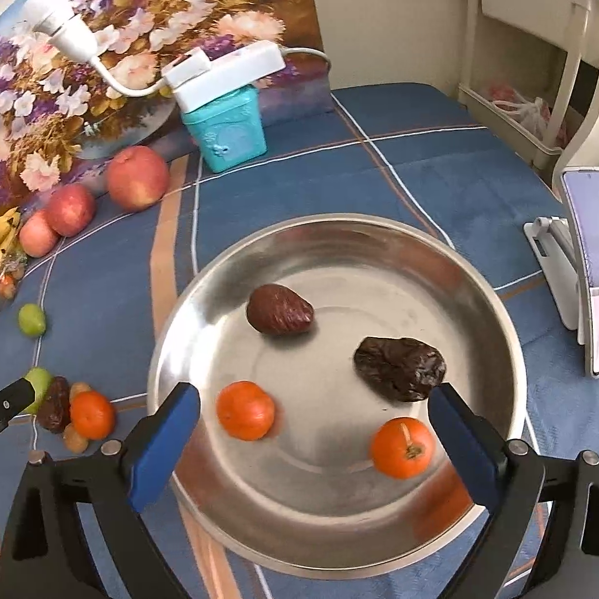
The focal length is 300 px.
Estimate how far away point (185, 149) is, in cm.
33.8
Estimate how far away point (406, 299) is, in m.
0.205
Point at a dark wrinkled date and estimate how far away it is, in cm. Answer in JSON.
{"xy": [400, 367], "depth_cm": 15.8}
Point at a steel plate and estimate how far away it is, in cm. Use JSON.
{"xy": [410, 242], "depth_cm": 19.7}
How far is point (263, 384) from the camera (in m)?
0.193
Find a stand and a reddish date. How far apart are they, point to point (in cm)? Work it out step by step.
Stand: pixel (557, 281), depth ≈ 19.2 cm
Reddish date: pixel (279, 309), depth ≈ 18.8 cm
Offset across the image ≈ 23.7 cm
Depth offset = 19.2 - 18.8 = 0.4 cm
Straight-line distance = √(offset across the image² + depth offset²) = √(23.7² + 0.4²) = 23.7 cm
